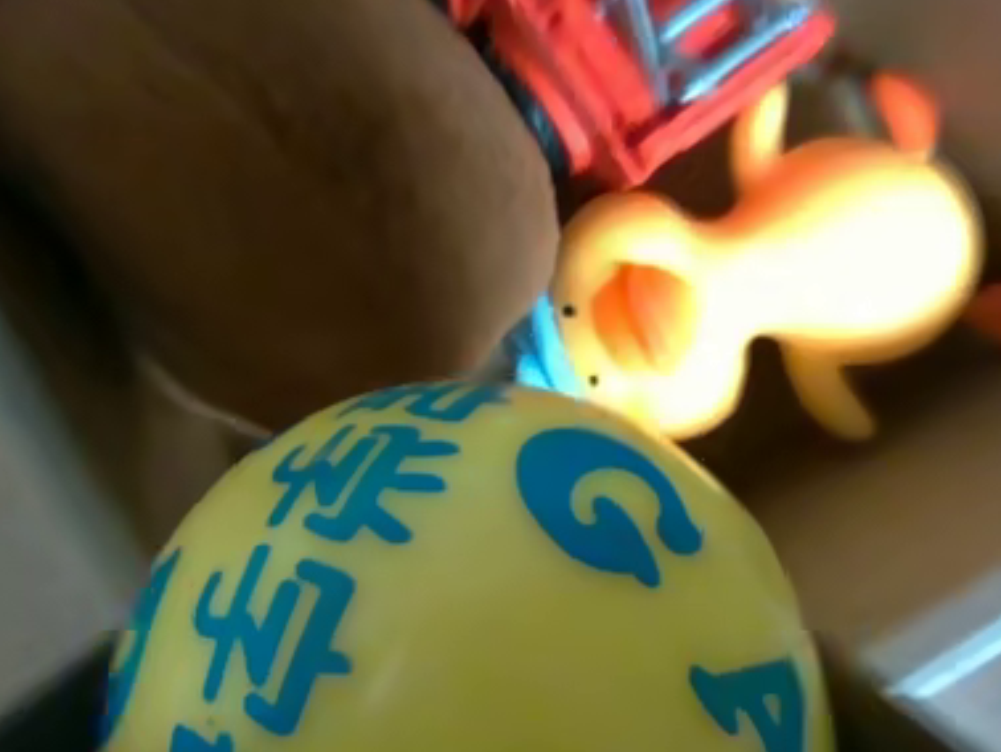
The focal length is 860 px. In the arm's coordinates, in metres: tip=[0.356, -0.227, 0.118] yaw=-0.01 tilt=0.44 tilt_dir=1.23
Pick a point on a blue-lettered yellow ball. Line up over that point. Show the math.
Blue-lettered yellow ball: at (462, 623)
Spot straight below the gripper: (376, 459)
Gap right in the picture ~ -0.003 m
Gap up in the picture ~ 0.016 m (measured in the arm's xy plane; from this camera angle, the point appears below the landing spot)
Picture right, in the arm's axes = (cos(yaw), sin(yaw)) = (cos(-0.01), sin(-0.01)) = (1.000, -0.010)
Picture up, in the arm's axes = (-sin(yaw), cos(yaw)) = (0.010, 1.000)
Move = gap right * picture right + gap up * picture up = -0.003 * (1.000, -0.010) + 0.016 * (0.010, 1.000) = (-0.003, 0.016) m
Target = tip + move = (0.356, -0.227) + (-0.003, 0.016) = (0.353, -0.211) m
Length of the move = sqrt((-0.003)**2 + 0.016**2) = 0.016 m
Lined up before moving (within 0.02 m)? 0.016 < 0.02, so yes
